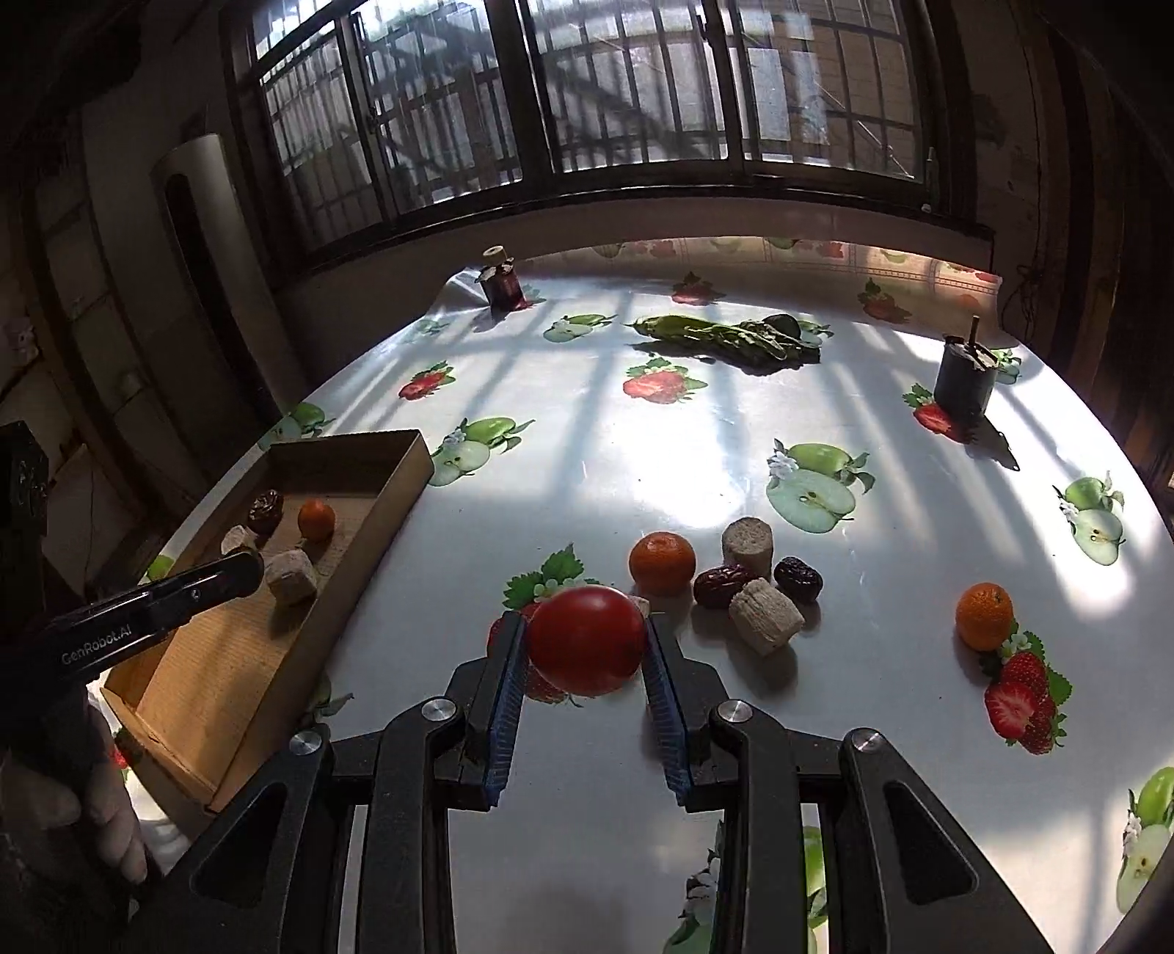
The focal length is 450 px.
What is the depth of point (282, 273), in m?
1.46
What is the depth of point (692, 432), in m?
0.31
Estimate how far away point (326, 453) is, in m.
0.35
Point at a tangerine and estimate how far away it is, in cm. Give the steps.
Pixel: (662, 564)
Edge pixels: (629, 563), (695, 563)
Size in the image = 695 - 629 = 66 px
Physical size ≈ 3.2 cm
Depth = focal length · physical size / size in the image = 450 · 3.2 / 66 = 21.8 cm
